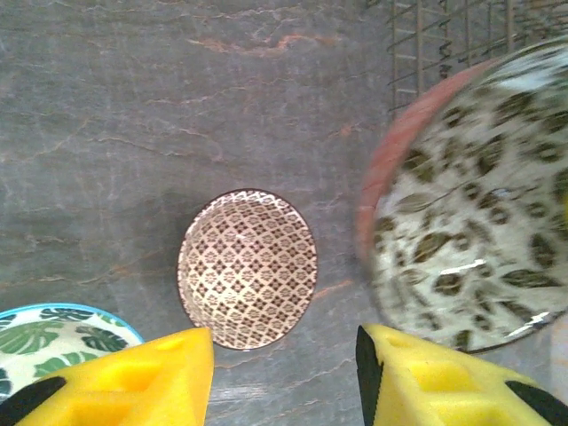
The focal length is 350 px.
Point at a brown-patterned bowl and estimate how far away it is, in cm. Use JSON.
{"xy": [247, 264], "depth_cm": 29.8}
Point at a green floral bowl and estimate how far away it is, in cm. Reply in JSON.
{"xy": [46, 337], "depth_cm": 20.6}
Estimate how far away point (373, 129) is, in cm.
41.6
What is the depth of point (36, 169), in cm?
23.8
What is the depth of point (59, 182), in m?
0.244
